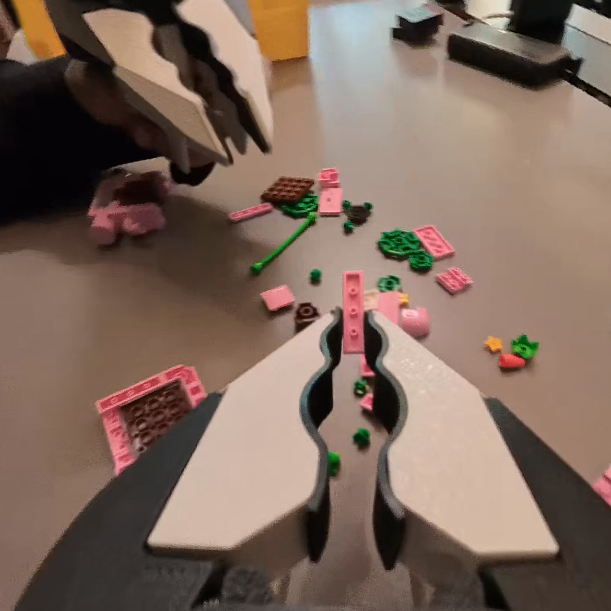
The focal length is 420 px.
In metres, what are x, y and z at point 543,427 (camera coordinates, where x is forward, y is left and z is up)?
(0.187, -0.117, -0.060)

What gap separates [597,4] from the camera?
216.0 centimetres

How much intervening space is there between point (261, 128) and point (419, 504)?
0.179m

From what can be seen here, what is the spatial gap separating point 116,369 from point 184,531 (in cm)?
19.6

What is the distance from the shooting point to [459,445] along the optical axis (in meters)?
0.076

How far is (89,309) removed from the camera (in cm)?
27.9

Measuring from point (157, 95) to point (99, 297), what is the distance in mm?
135

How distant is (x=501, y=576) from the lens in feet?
0.175

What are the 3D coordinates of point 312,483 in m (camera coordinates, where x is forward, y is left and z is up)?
(0.071, -0.001, -0.032)

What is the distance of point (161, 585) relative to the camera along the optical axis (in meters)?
0.058

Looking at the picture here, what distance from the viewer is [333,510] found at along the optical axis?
17.3 centimetres

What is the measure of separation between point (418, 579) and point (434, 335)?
12.7 centimetres

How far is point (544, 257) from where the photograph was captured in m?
0.269

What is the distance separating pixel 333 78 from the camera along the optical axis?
1.633ft

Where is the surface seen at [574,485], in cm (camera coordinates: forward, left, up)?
(6.6, -4.7, -3.2)

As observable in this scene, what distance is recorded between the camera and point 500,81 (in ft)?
1.510
